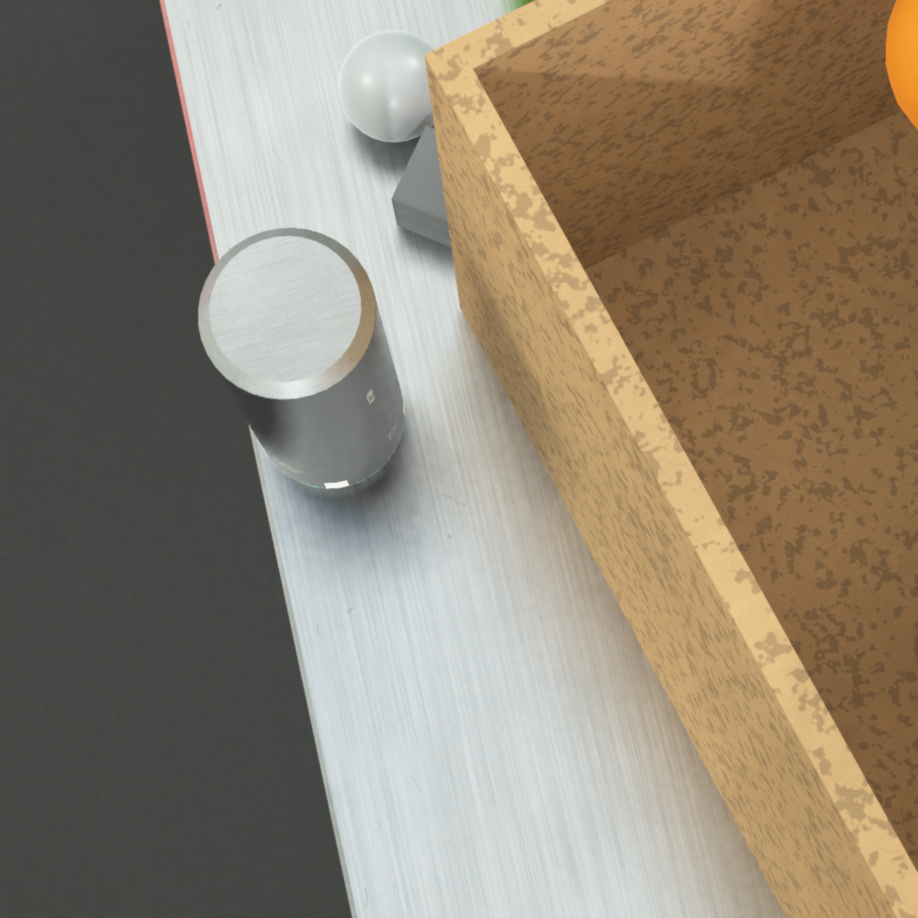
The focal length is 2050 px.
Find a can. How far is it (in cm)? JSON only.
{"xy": [304, 355], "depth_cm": 59.9}
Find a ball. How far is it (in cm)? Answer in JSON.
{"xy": [387, 86], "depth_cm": 71.9}
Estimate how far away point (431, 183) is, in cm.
71.9
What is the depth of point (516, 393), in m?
0.70
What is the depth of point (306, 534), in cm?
72.4
